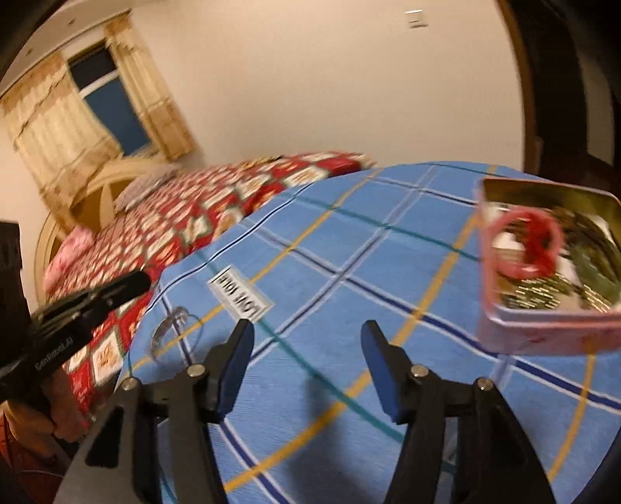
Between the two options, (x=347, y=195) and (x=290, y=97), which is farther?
(x=290, y=97)

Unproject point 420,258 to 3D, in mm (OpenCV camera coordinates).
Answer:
(104, -5, 194)

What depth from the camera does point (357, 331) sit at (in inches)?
6.61

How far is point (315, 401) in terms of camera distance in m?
0.14

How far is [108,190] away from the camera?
1432 millimetres

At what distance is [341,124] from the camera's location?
1284 millimetres

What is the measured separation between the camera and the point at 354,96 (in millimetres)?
1086

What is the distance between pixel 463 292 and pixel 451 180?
172mm

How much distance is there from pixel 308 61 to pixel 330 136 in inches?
21.40

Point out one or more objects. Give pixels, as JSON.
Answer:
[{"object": "pink bangle", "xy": [516, 267]}]

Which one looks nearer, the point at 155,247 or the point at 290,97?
the point at 155,247

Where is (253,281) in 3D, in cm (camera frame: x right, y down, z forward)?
(-5.3, 1.8, 24.8)

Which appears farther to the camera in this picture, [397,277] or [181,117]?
[181,117]

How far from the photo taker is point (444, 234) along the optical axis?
0.660 feet

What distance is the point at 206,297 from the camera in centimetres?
24.8

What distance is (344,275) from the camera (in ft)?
0.70

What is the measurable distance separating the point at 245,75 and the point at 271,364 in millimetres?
1986

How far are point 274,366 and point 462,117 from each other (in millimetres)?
1279
